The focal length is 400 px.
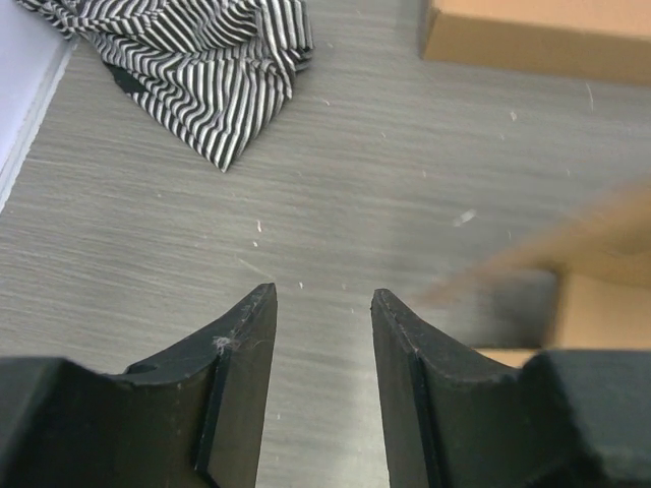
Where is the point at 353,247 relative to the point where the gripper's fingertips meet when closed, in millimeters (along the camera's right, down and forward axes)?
(26, -15, 205)

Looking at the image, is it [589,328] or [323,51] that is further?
[323,51]

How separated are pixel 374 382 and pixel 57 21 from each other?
1.608 ft

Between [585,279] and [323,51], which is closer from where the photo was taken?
[585,279]

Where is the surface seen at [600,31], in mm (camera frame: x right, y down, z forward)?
(242, -190, 348)

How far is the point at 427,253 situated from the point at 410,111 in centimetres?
14.7

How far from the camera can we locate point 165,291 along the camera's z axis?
344 millimetres

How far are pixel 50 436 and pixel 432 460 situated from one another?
2.35 inches

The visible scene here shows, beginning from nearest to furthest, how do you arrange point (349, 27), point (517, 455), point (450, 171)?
point (517, 455) < point (450, 171) < point (349, 27)

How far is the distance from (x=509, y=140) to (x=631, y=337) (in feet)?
0.660

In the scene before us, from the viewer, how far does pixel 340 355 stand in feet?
1.075

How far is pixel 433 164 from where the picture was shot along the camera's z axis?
377mm

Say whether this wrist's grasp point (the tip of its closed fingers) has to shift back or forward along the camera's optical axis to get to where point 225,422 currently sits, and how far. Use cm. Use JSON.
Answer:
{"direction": "back", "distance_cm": 7.1}

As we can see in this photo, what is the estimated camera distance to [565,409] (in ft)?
0.114

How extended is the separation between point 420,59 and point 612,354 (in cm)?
43.5

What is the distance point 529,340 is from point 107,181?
1.328ft

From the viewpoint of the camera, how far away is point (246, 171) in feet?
1.237

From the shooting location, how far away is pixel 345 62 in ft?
1.353

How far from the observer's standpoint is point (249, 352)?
0.102 metres

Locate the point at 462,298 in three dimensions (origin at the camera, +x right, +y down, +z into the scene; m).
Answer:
(0.116, 0.045, 0.340)

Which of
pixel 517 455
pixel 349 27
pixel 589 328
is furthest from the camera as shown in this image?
pixel 349 27

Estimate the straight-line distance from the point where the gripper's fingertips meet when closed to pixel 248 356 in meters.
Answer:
0.053

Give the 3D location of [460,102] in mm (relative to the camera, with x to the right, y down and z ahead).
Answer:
(134, -144, 397)

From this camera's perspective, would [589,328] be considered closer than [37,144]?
Yes

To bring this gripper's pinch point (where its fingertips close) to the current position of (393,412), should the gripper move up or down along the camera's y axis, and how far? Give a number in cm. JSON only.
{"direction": "down", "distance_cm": 2.6}

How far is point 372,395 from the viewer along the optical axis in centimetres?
31.8

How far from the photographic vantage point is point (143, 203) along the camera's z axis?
0.368m
